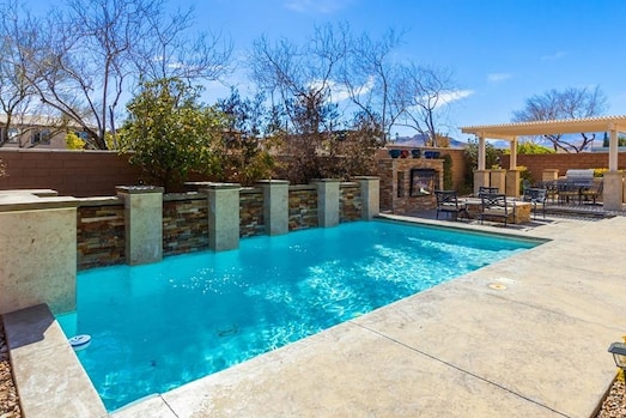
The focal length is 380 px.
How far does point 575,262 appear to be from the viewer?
6.56 meters

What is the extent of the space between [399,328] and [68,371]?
2930 millimetres

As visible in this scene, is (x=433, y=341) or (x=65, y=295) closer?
(x=433, y=341)

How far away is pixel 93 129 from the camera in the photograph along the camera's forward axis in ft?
44.4

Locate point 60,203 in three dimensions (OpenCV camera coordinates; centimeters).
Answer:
(-302, -8, 452)

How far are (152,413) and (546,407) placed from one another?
262cm

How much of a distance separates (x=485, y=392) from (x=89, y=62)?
47.1ft

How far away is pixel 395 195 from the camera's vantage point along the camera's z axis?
13670 mm

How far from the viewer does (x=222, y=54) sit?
14052mm

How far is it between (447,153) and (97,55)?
48.4 ft

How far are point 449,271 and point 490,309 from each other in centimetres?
278

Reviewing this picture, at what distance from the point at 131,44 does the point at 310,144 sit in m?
6.82

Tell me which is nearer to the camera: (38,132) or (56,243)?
(56,243)

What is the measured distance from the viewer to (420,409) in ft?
8.56

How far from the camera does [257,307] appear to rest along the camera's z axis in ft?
17.8

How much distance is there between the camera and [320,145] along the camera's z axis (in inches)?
521

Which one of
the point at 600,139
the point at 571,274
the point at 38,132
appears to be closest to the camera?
the point at 571,274

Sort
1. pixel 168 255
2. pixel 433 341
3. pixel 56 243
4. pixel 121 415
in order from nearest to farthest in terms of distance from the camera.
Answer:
pixel 121 415 → pixel 433 341 → pixel 56 243 → pixel 168 255

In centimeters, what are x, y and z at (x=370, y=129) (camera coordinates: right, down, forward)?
(210, -291, 1400)

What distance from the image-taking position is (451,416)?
8.35 feet

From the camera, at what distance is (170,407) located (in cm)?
260

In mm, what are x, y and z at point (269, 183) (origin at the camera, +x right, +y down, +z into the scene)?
(-1121, -661, 9894)

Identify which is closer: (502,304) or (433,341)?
(433,341)
